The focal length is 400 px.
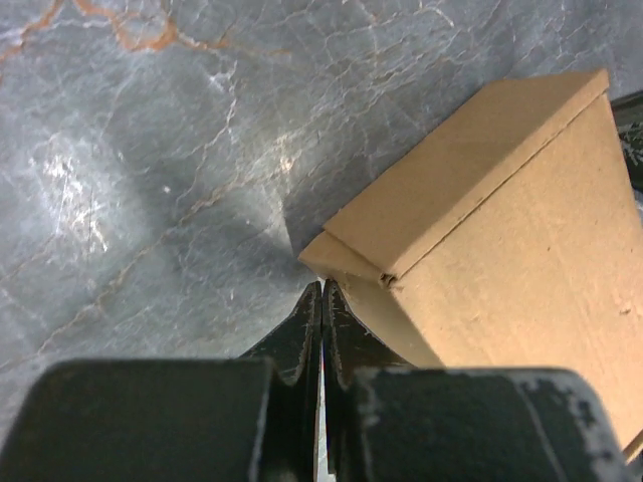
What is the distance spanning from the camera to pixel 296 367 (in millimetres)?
74

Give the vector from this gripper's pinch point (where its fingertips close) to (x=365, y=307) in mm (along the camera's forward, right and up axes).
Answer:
(-11, 15, -4)

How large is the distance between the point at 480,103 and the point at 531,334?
8.7 centimetres

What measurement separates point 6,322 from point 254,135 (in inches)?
3.88

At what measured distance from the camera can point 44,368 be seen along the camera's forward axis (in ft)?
0.428

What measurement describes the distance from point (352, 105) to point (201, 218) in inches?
2.64

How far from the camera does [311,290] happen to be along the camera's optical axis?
5.19 inches

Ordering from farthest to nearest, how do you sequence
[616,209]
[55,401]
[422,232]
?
1. [616,209]
2. [422,232]
3. [55,401]

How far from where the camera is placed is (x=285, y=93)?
13.3 centimetres

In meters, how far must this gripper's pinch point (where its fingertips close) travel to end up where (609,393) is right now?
0.130

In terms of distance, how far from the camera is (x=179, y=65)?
0.119 meters

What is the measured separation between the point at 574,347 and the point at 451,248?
0.077m

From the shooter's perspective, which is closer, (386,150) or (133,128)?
(133,128)

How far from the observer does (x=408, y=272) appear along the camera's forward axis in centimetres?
11.0

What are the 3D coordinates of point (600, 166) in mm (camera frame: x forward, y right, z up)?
(126, 88, 25)

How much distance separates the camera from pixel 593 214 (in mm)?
131

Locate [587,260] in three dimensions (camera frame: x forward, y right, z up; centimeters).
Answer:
(13.6, 9.1, -0.7)

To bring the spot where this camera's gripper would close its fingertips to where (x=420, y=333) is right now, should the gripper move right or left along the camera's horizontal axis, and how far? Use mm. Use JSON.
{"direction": "right", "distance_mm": 30}

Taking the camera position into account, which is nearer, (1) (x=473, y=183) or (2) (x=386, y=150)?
(1) (x=473, y=183)

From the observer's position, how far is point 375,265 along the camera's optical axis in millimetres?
113

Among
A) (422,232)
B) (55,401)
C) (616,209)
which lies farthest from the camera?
(616,209)

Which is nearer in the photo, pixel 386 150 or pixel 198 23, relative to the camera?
pixel 198 23

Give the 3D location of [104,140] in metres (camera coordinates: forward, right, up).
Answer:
(0.118, -0.067, 0.031)

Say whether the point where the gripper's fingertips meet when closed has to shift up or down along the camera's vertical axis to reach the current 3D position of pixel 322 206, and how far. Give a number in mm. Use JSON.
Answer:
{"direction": "up", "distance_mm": 33}

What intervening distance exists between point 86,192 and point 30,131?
0.021m

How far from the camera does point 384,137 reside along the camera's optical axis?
0.152 metres

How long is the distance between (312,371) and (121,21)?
0.361 feet
